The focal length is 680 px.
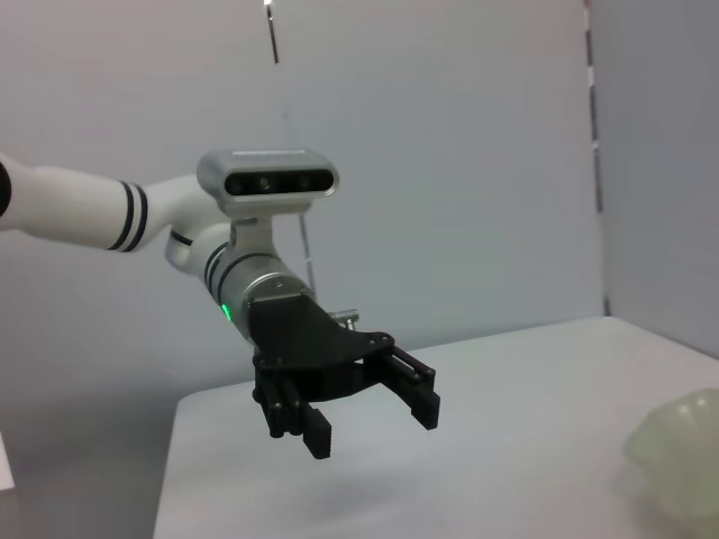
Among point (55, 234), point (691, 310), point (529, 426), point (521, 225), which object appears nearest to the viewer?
point (55, 234)

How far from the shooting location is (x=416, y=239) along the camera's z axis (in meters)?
0.921

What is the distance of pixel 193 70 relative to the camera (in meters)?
0.838

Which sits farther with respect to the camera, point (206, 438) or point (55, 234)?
point (206, 438)

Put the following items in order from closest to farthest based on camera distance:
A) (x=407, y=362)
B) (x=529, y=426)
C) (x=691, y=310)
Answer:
1. (x=407, y=362)
2. (x=529, y=426)
3. (x=691, y=310)

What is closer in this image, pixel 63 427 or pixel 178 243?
pixel 178 243

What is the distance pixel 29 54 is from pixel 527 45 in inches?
23.96

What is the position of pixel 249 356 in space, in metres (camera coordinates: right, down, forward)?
(-0.157, 0.114, 0.909)

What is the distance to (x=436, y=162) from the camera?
0.903 m

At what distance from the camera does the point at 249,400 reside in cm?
80.1

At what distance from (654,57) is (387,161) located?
1.105ft

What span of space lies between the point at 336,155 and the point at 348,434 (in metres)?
0.374

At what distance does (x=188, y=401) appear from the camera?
82.1 cm

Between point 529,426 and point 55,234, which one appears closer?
point 55,234

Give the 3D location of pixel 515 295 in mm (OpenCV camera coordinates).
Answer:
(208, 35, 955)

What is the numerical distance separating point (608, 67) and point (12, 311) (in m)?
0.807

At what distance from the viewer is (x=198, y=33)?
0.831m

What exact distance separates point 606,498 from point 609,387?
217 millimetres

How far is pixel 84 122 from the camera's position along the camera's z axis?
32.60 inches

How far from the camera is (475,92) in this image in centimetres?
89.0

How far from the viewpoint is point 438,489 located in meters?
0.560

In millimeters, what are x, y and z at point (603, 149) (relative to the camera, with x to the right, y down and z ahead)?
(318, -163, 920)

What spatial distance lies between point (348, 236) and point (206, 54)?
287 mm
